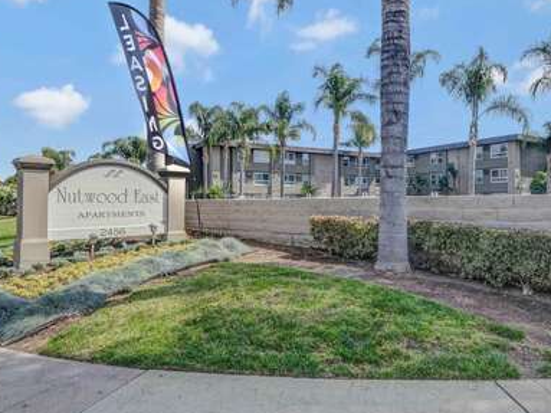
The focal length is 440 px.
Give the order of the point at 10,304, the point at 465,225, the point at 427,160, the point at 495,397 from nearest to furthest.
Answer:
the point at 495,397
the point at 10,304
the point at 465,225
the point at 427,160

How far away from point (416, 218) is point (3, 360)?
7145 mm

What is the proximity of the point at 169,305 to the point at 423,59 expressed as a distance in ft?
74.8

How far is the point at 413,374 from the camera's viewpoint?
3.72 metres

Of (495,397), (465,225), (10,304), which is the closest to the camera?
(495,397)

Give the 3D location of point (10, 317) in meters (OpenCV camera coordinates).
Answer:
(-3.14, 1.32, 5.83)

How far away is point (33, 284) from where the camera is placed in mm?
7815

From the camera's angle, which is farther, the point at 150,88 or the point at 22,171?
the point at 150,88

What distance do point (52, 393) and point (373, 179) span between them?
155ft

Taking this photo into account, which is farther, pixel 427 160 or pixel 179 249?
pixel 427 160

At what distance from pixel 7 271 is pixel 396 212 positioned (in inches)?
277

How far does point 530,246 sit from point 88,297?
632 centimetres

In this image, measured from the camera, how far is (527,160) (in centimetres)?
3961

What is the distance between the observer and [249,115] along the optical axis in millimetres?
37308

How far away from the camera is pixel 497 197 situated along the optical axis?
7.53m

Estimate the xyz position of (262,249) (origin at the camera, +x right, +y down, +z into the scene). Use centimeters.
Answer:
(-27, 106, 1113)

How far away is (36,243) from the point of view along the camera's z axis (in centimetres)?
909

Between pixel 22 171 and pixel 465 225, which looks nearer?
pixel 465 225

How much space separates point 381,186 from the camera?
7.43 m

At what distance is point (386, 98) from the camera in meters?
7.47

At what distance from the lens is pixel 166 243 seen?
11396mm

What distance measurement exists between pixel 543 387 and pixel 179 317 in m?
3.78

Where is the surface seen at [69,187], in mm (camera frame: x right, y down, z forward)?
(-4190, -403, 9788)
